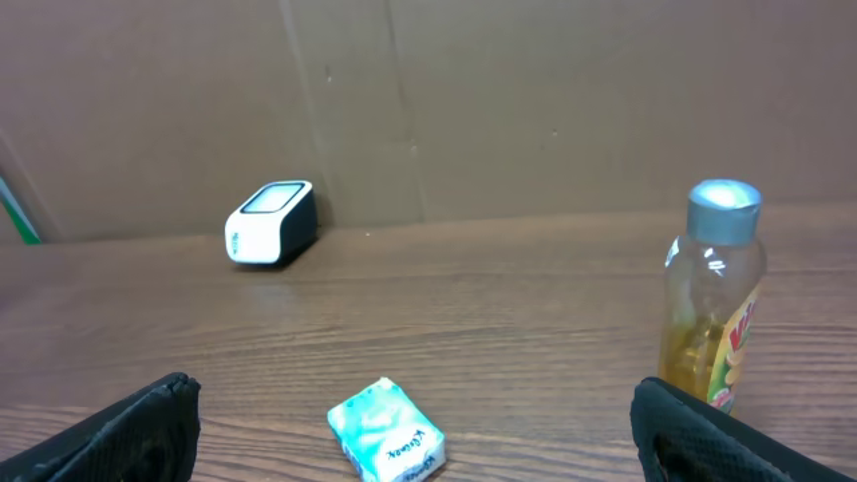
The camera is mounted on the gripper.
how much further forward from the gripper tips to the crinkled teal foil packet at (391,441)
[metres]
About 0.123 m along the axis.

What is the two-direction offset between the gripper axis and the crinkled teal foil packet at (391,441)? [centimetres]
You'd move 2.1 cm to the left and 15.8 cm down.

